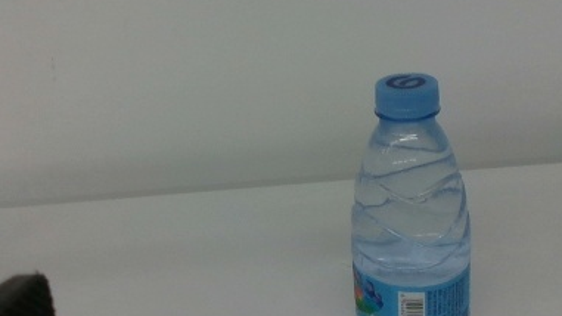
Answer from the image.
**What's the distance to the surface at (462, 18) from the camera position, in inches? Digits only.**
23.3

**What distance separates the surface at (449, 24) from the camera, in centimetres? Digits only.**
59.5

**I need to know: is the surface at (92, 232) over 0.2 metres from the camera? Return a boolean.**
true

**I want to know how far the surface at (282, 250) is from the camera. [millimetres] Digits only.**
503

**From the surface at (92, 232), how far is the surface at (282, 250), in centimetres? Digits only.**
16.6

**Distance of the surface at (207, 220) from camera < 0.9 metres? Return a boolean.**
true

